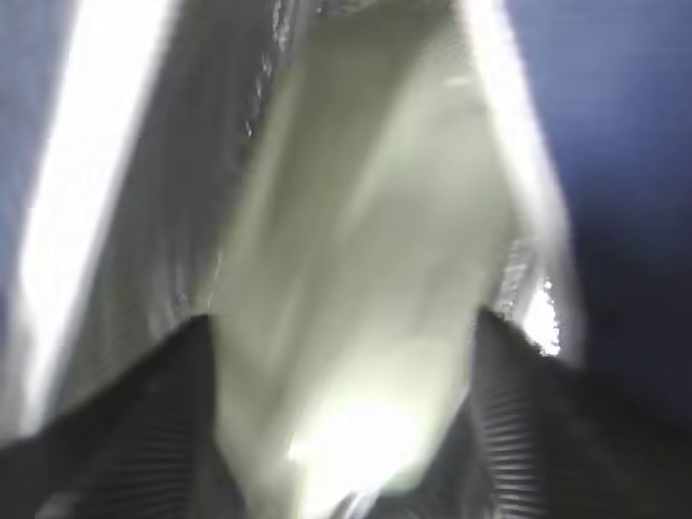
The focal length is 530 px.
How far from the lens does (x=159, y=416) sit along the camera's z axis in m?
0.087

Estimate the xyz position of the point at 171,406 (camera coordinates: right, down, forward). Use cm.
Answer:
(-3.1, 2.9, 9.2)

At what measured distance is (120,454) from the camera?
73 millimetres

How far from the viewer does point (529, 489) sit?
9.0 centimetres

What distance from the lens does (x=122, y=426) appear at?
76 millimetres

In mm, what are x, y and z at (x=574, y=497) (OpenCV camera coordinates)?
(31, 35, 73)

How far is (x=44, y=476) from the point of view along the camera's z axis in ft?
0.210

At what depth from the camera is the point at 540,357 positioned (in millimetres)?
95

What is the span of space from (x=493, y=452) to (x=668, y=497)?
5.3cm

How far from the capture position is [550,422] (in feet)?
0.267

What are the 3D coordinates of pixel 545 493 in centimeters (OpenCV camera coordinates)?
(3.1, 4.0, 8.3)

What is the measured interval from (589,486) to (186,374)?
0.224ft

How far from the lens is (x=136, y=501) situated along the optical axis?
0.255ft

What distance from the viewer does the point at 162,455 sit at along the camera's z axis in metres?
0.089

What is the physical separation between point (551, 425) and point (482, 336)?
0.031 m

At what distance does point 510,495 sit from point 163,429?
0.210ft

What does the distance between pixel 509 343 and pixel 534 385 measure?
0.042ft
